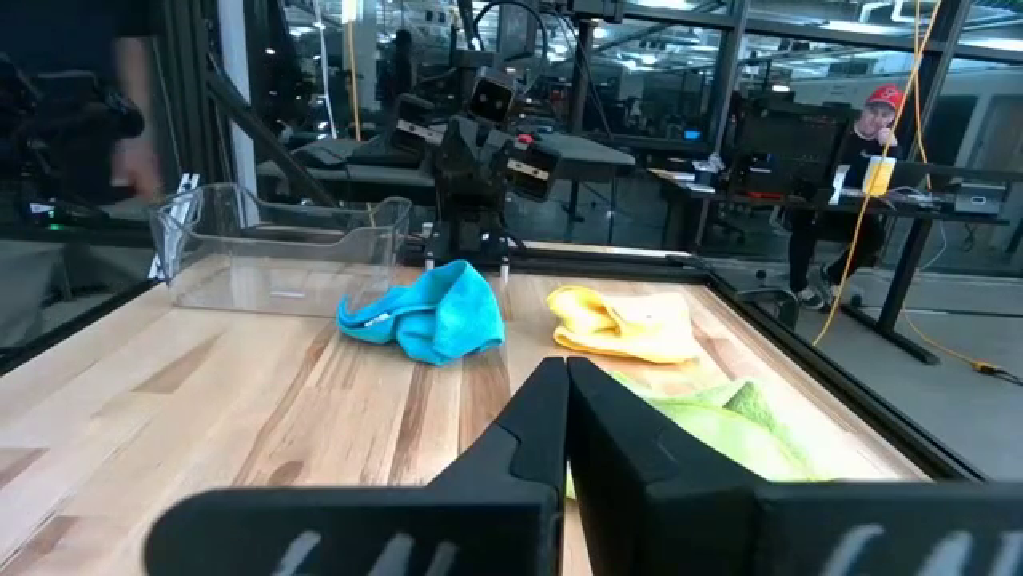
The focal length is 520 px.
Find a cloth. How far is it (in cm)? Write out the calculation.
Pixel: (633, 327)
Edge pixels: (561, 321), (691, 329)
Size in the image = √((691 − 561)² + (329 − 321)²) = 130 px
Physical size ≈ 15.3 cm
Distance from the camera = focal length × physical size / size in the image = 520 × 15.3 / 130 = 61.2 cm
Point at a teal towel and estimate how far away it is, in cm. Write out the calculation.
Pixel: (438, 314)
Edge pixels: (363, 340), (494, 298)
Size in the image = √((494 − 363)² + (340 − 298)²) = 138 px
Physical size ≈ 13.4 cm
Distance from the camera = focal length × physical size / size in the image = 520 × 13.4 / 138 = 50.5 cm
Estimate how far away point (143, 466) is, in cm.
32.8
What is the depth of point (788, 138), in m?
2.364
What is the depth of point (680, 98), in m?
3.701
